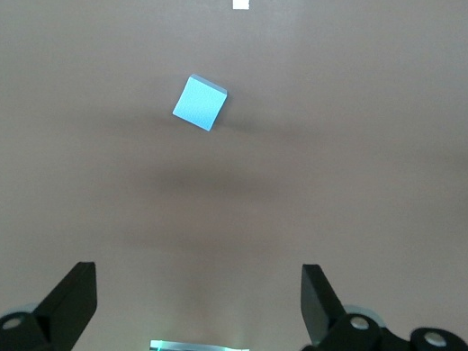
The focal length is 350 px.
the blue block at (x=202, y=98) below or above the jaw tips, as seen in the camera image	above
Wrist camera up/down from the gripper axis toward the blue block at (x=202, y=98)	up
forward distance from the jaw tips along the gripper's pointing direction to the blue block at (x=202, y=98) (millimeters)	353
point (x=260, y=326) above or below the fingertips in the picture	below
